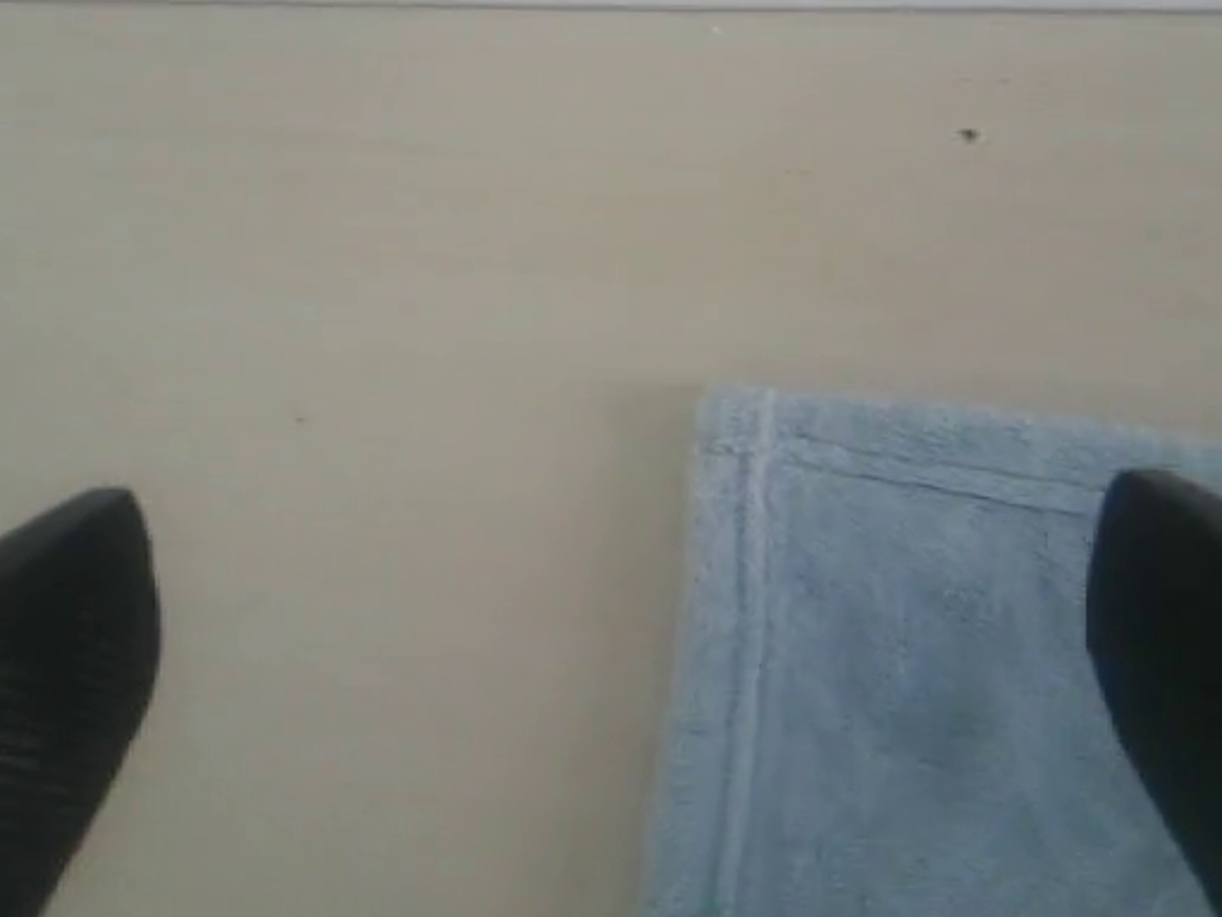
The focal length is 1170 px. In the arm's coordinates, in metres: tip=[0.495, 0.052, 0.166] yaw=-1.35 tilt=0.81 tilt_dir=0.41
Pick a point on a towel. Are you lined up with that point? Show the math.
Towel: pixel (896, 758)
Going straight down, the gripper lands at: (778, 755)
Error right in the picture ≈ 0.027 m
Error up in the picture ≈ -0.001 m
Picture right, in the arm's axes = (cos(yaw), sin(yaw)) = (cos(-1.35), sin(-1.35)) = (0.219, -0.976)
Picture up, in the arm's axes = (-sin(yaw), cos(yaw)) = (0.976, 0.219)
Move = error right × picture right + error up × picture up = 0.027 × (0.219, -0.976) + (-0.001) × (0.976, 0.219) = (0.005, -0.027) m
Target = tip + move = (0.495, 0.052) + (0.005, -0.027) = (0.500, 0.025) m
Distance to move = √(0.005² + (-0.027)²) = 0.027 m
Lined up (within 0.02 m)? 0.027 ≥ 0.02, so no
